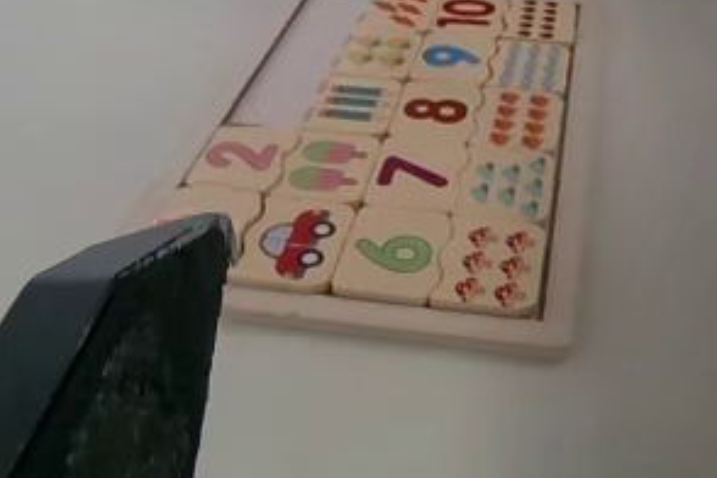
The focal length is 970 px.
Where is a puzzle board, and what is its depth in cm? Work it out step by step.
Pixel: (393, 164)
Opposite edges: (201, 141), (584, 181)
Size in the image = √((584 − 201)² + (181 − 141)²) = 385 px
True size ≈ 12.0 cm
Distance from the camera = focal length × true size ÷ size in the image = 970 × 12.0 ÷ 385 = 30.2 cm
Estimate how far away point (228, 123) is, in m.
0.319
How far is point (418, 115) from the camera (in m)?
0.318
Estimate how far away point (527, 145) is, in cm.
30.6
